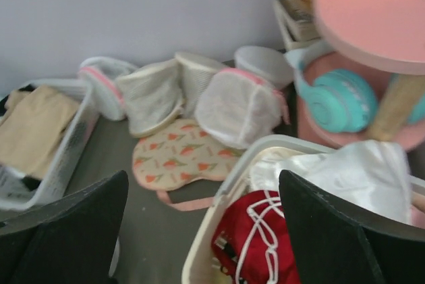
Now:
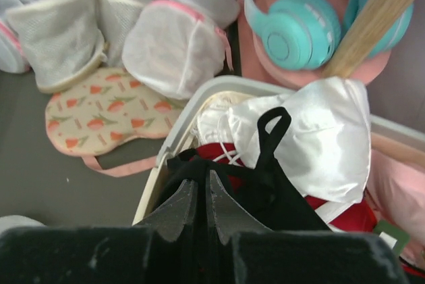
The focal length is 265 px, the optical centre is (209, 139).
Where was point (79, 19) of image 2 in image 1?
[165, 82]
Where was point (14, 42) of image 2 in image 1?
[119, 99]
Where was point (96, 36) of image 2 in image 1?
[176, 94]
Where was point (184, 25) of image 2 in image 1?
[246, 88]
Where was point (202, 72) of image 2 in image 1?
[260, 127]
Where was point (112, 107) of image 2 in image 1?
[184, 152]
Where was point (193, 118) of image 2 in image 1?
[246, 168]
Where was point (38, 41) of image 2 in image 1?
[135, 99]
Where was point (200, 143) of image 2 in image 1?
[251, 189]
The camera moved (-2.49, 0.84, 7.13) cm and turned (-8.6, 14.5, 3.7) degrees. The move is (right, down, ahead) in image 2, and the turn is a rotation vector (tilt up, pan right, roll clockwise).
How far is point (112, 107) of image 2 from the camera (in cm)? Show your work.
Match in image 1: (184, 152)
Lens distortion: small
Without the rotation = (184, 152) rotated by (8.6, -14.5, -3.7) degrees = (112, 115)
Parallax in y = 115 − 107 = 8 px, too small to triangulate
Estimated depth ≈ 47.5 cm
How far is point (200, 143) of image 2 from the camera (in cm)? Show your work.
Match in image 1: (251, 189)
Lens distortion: small
Without the rotation = (251, 189) rotated by (8.6, -14.5, -3.7) degrees = (185, 148)
Parallax in x = 185 − 200 = -15 px
Pixels from centre = 185 − 209 = -24 px
Depth = (focal length × move right − pixels from centre × move ahead) / parallax = (265 × (-2.49) − (-24) × 7.13) / (-15) = (-659.85 − (-171.12)) / (-15) = -488.73 / (-15) = 32.6 cm
